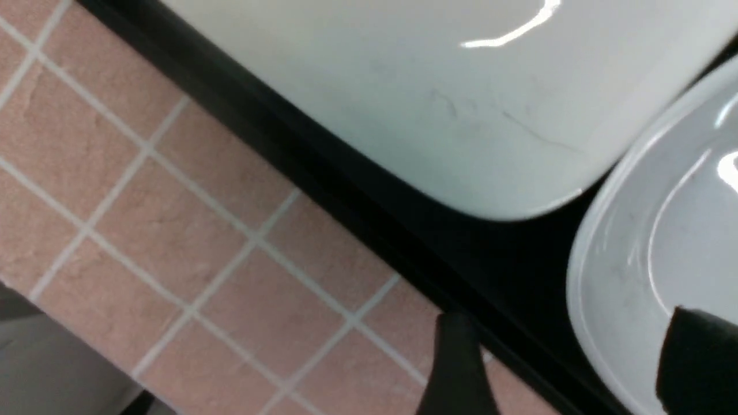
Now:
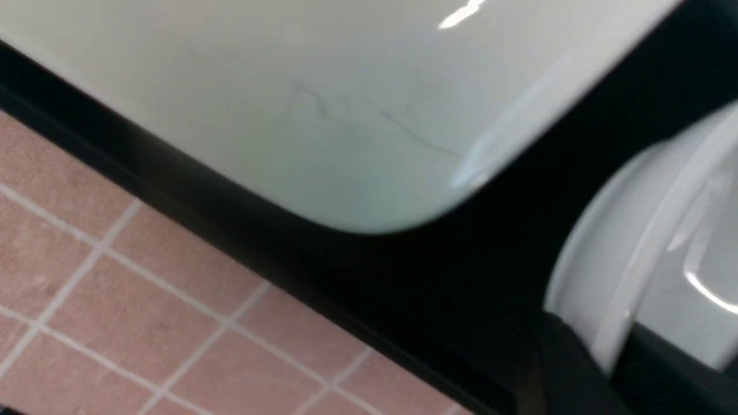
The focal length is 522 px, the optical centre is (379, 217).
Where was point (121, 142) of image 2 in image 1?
[290, 139]
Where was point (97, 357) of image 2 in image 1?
[235, 346]
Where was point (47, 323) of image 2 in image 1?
[199, 309]
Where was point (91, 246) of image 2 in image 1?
[248, 237]
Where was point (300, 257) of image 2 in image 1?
[426, 255]
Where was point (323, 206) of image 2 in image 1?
[459, 189]
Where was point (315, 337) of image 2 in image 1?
[432, 342]
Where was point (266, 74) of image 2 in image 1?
[415, 79]
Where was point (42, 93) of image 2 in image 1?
[235, 97]
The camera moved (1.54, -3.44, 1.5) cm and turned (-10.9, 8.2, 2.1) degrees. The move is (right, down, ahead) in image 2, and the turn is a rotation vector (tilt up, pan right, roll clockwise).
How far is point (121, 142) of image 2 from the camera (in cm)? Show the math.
Same point in image 1: (290, 139)
Lens distortion: small
Corrected for the turn = (290, 139) rotated by (10.9, -8.2, -2.1) degrees = (199, 33)
Disparity in y = 33 - 142 = -109 px
Pixels from centre = 33 - 217 = -184 px
Depth = (focal length * move down - pixels from centre * move ahead) / disparity = (522 * (-3.44) - (-184) * 1.5) / (-109) = (-1795.68 - (-276)) / (-109) = -1519.68 / (-109) = 13.9 cm
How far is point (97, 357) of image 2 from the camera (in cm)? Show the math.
Same point in image 1: (235, 346)
Lens distortion: small
Corrected for the turn = (235, 346) rotated by (10.9, -8.2, -2.1) degrees = (160, 255)
Disparity in y = 255 - 357 = -102 px
Pixels from centre = 255 - 217 = 38 px
Depth = (focal length * move down - pixels from centre * move ahead) / disparity = (522 * (-3.44) - 38 * 1.5) / (-102) = (-1795.68 - 57) / (-102) = -1852.68 / (-102) = 18.2 cm
